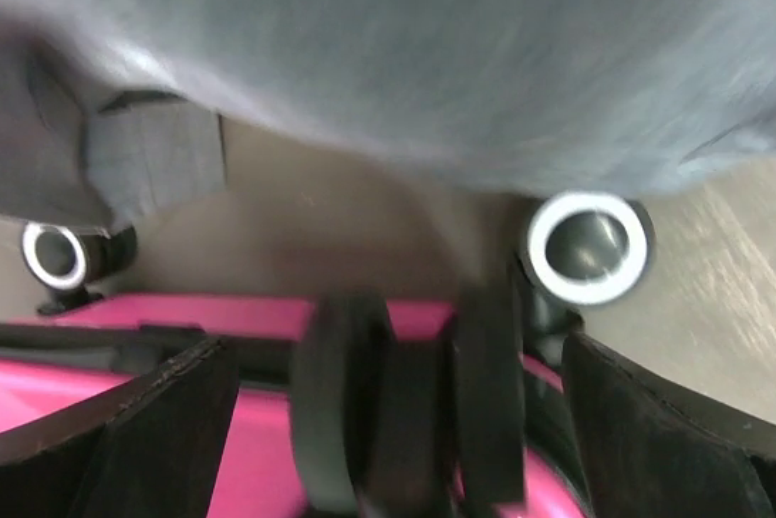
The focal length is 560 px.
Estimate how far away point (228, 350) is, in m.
0.139
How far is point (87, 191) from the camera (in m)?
0.258
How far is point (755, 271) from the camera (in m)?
0.247
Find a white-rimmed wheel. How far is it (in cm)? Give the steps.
Position in the image: (587, 246)
Edges: (525, 234), (648, 264)
Span in the image = sqrt((648 - 525)**2 + (264 - 234)**2) = 127 px
Physical span ~ 5.1 cm
Distance = focal length * physical span / span in the image = 560 * 5.1 / 127 = 22.5 cm
